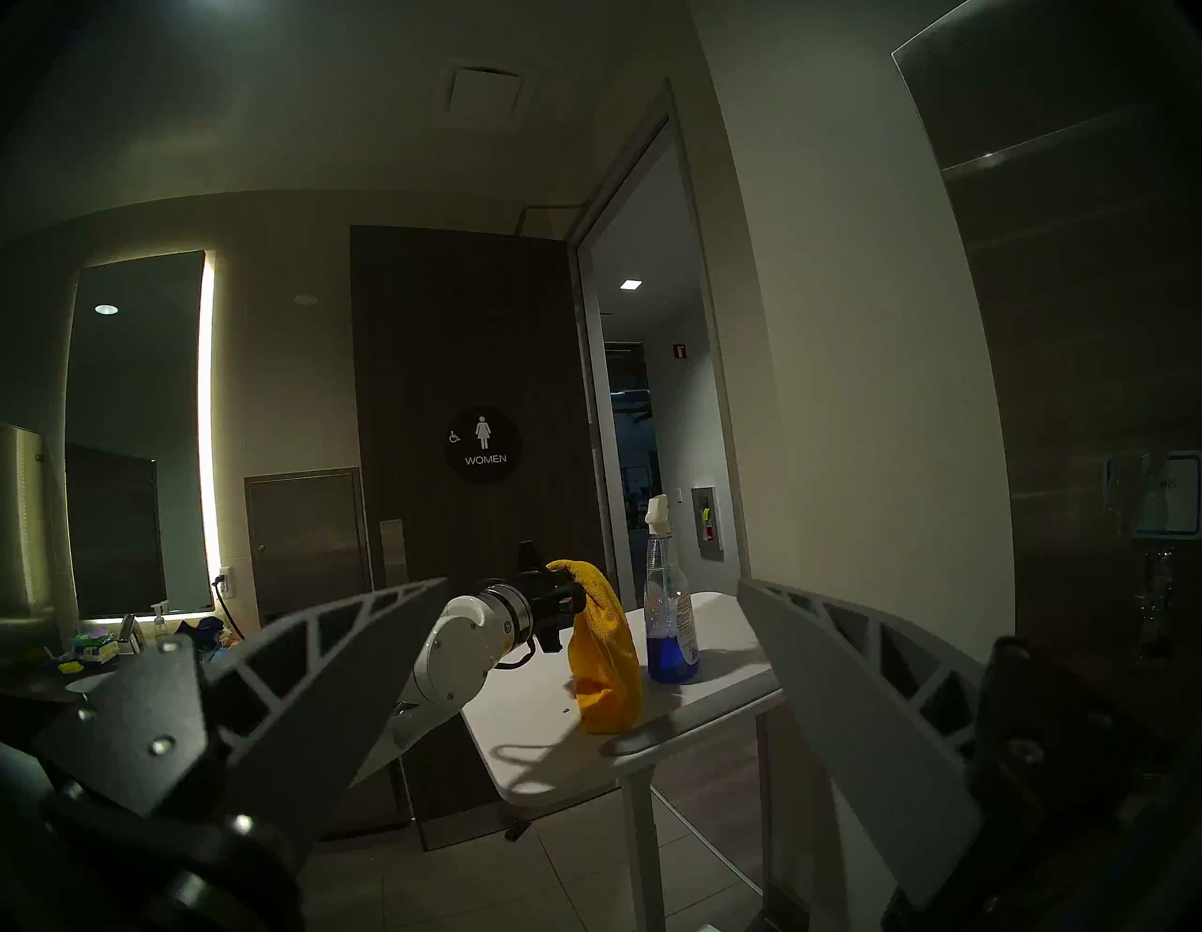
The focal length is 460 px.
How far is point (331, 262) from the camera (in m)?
1.74
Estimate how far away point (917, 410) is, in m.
0.43
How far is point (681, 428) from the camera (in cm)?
411.9
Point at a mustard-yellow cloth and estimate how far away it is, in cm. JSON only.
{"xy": [603, 658], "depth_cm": 54.8}
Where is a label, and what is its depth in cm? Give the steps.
Pixel: (686, 635)
Edges: (680, 594), (691, 664)
Span in pixels = √((691 − 680)² + (664 − 594)²) = 71 px
Physical span ≈ 10.6 cm
Distance = focal length × physical span / span in pixels = 460 × 10.6 / 71 = 68.7 cm
